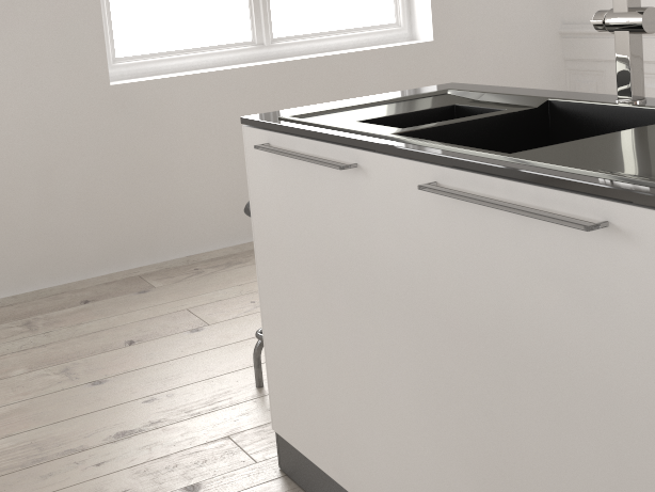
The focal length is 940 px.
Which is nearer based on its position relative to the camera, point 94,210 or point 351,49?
point 94,210

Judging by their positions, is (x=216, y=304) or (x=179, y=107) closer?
(x=216, y=304)

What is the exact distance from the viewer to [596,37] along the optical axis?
16.6 ft

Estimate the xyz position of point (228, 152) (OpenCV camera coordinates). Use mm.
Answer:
(-457, -433, 4361)

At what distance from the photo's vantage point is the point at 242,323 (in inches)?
136

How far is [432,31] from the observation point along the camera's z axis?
4819 mm

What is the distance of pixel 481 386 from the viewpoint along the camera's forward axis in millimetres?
1623

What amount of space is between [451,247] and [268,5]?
3170mm

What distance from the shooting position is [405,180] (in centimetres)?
168

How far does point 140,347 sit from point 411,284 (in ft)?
5.80

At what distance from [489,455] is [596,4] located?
3.92m

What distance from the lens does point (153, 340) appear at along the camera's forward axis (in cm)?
334

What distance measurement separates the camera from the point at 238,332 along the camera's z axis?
11.0 ft

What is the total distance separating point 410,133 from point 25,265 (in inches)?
101

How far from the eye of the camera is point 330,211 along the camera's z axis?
1.94 metres

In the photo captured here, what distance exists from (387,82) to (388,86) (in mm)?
23

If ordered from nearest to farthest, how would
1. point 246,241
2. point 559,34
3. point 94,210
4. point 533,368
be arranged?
point 533,368, point 94,210, point 246,241, point 559,34

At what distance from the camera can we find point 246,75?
4331mm

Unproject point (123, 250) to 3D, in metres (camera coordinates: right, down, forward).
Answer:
(-0.91, 0.02, 4.20)

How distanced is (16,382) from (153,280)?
1032 mm

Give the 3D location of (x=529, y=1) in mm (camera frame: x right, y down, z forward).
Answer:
(1100, -1323, 5101)

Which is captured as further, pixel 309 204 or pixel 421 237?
pixel 309 204

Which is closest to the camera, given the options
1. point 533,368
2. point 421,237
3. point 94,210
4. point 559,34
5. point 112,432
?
point 533,368
